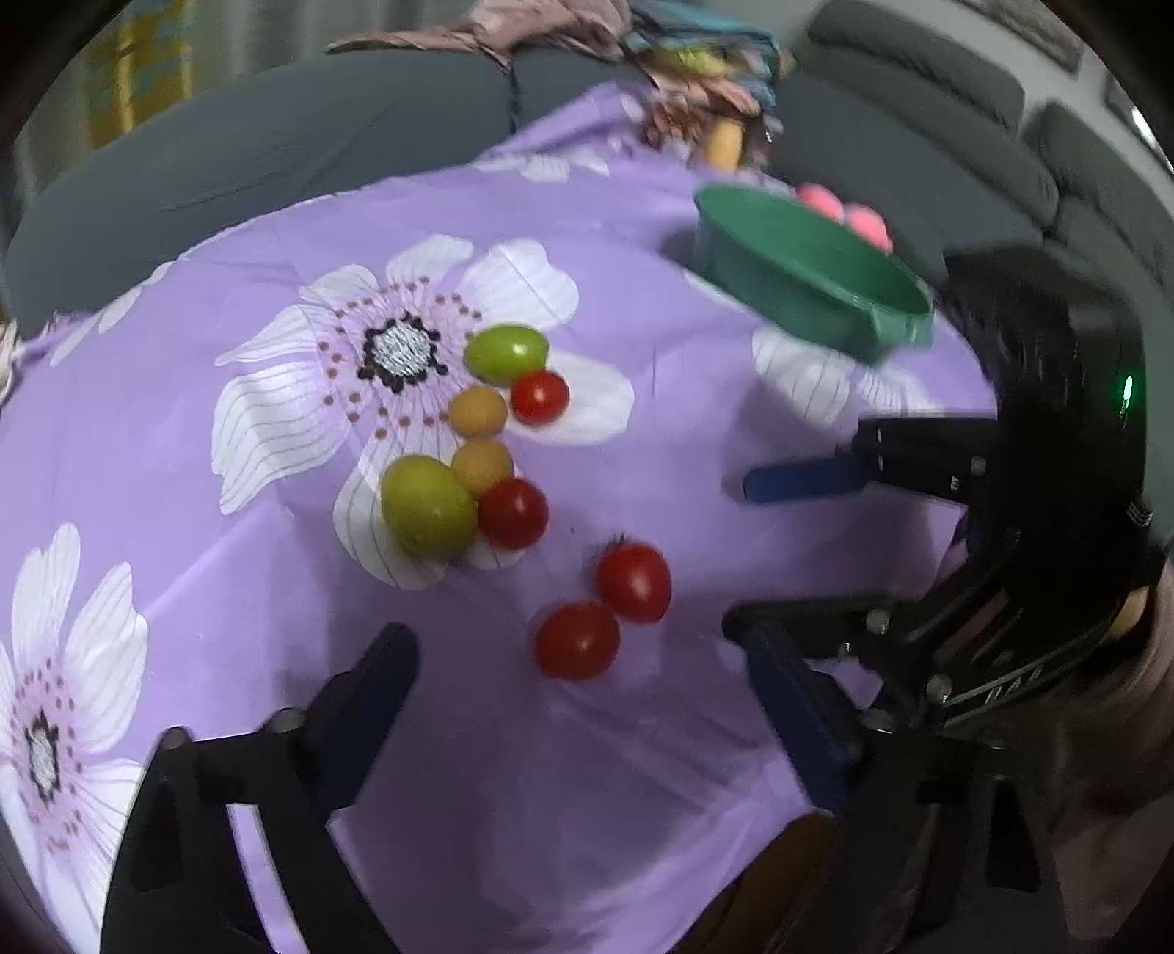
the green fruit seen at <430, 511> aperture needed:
3.2 cm
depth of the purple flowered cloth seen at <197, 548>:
13.9 cm
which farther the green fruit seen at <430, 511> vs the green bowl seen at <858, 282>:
the green bowl
